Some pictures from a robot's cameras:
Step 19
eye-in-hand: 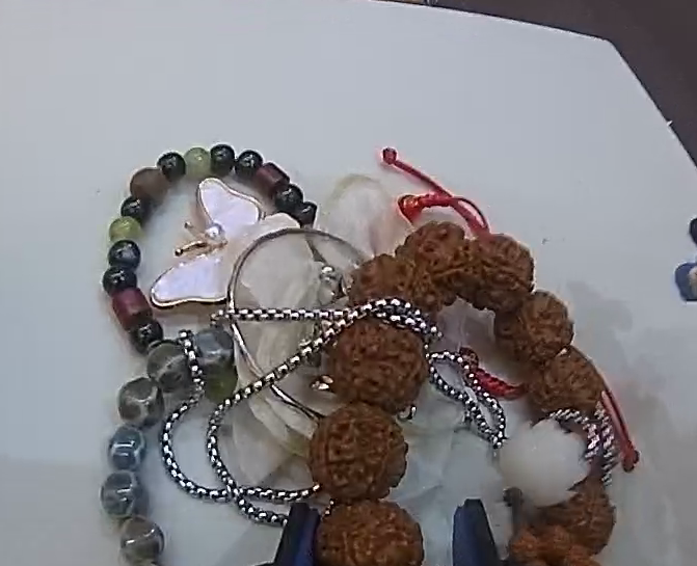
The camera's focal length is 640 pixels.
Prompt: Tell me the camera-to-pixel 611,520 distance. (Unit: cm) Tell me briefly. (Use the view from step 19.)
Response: It's 12.6 centimetres away.

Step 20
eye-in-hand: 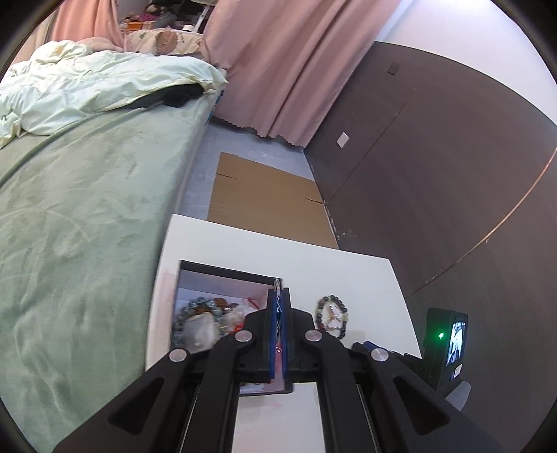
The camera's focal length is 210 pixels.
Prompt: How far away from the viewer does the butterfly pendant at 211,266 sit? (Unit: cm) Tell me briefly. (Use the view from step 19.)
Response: The camera is 14.9 centimetres from the butterfly pendant at 211,266.

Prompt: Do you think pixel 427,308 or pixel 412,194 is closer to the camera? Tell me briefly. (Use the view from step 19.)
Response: I'd say pixel 427,308.

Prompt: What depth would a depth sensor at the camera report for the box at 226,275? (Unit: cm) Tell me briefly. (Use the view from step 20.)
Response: Estimated at 20.4 centimetres.

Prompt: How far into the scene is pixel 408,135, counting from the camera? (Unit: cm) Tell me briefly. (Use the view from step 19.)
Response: That's 20.2 centimetres.

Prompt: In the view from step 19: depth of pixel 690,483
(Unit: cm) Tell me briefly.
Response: Close to 15.8 centimetres.

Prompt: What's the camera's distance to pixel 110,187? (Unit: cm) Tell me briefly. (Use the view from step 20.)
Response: 24.9 centimetres.

